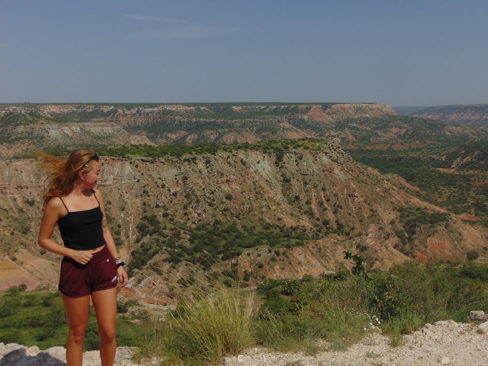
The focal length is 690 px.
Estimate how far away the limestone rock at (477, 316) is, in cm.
610.0
